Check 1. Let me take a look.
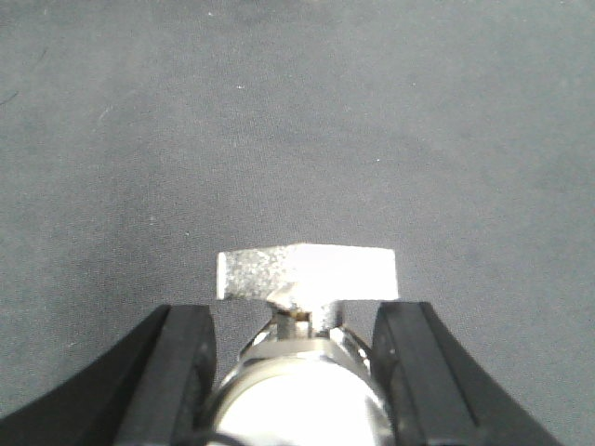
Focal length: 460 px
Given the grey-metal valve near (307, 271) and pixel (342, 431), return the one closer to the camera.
pixel (342, 431)
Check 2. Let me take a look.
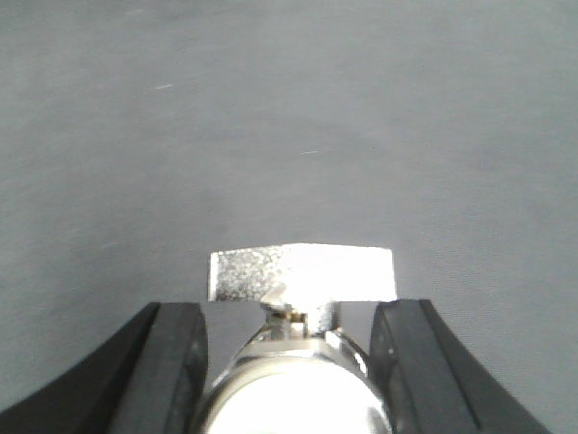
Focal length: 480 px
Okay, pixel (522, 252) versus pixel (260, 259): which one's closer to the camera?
pixel (260, 259)
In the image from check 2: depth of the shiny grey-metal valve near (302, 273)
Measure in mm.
108
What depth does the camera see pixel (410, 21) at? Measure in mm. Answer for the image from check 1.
554
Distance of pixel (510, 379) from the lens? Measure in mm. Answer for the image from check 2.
360
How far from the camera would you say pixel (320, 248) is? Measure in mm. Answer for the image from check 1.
108
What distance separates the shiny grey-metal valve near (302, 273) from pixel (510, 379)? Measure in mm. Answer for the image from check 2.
316
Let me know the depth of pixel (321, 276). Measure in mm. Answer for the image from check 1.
106
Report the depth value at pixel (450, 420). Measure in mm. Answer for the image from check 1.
71
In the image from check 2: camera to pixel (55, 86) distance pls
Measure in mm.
483
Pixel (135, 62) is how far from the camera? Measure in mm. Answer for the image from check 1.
516
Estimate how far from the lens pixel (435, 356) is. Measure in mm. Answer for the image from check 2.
91
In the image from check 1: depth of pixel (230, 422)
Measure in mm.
82
